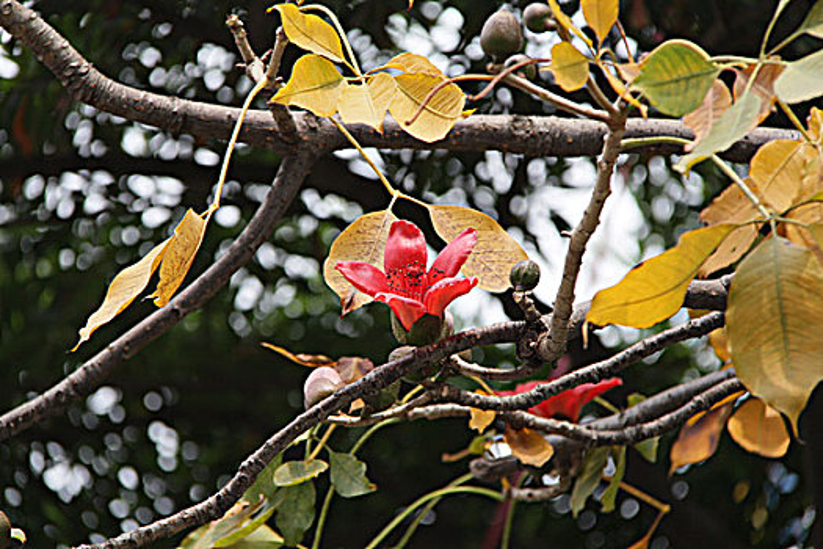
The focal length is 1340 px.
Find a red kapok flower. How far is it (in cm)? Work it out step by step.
Location: (413, 273)
Edge pixels: (347, 279), (475, 278)
Size in pixels = √((475 - 347)² + (279 - 278)²) = 128 px
Real size ≈ 9.2 cm
Depth = focal length · real size / size in pixels = 1340 · 9.2 / 128 = 96.3 cm
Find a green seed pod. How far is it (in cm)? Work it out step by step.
Location: (500, 35)
Edge pixels: (496, 58), (507, 10)
Size in pixels = √((507 - 496)² + (58 - 10)²) = 49 px
Real size ≈ 3.3 cm
Depth = focal length · real size / size in pixels = 1340 · 3.3 / 49 = 90.2 cm
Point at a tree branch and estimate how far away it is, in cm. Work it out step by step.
Location: (588, 372)
Edge pixels: (447, 400), (723, 319)
Size in pixels = √((723 - 447)² + (400 - 319)²) = 288 px
Real size ≈ 21.1 cm
Depth = focal length · real size / size in pixels = 1340 · 21.1 / 288 = 98.2 cm
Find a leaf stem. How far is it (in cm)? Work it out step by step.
Location: (234, 141)
Edge pixels: (210, 210), (264, 79)
Size in pixels = √((264 - 210)² + (210 - 79)²) = 142 px
Real size ≈ 10.3 cm
Depth = focal length · real size / size in pixels = 1340 · 10.3 / 142 = 97.2 cm
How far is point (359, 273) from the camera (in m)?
0.947
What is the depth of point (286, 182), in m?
1.251
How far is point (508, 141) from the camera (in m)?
1.267
